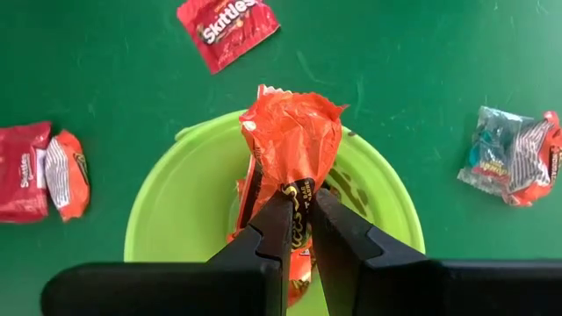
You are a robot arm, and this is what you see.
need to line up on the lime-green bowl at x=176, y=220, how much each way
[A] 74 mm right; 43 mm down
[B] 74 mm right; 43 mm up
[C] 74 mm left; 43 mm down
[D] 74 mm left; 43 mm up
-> C
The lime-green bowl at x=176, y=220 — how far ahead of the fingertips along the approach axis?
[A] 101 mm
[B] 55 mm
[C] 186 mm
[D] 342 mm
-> B
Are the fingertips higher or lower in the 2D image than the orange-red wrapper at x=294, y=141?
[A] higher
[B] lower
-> B
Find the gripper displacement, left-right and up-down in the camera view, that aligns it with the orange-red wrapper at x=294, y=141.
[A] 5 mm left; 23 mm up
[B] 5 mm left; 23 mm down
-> A
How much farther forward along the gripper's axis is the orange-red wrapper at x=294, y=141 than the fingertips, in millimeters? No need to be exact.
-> 6 mm
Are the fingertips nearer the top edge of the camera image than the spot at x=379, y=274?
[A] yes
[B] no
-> A
